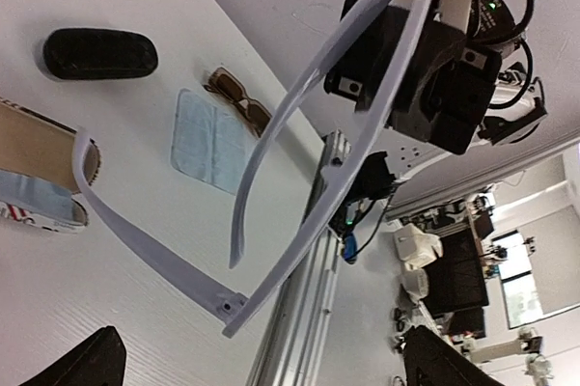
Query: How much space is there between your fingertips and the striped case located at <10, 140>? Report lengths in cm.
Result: Roughly 27.4 cm
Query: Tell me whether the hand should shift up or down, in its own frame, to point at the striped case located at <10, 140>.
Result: Up
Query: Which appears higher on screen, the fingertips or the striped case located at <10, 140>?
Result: The striped case located at <10, 140>
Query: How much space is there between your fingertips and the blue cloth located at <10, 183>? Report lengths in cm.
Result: Roughly 26.5 cm
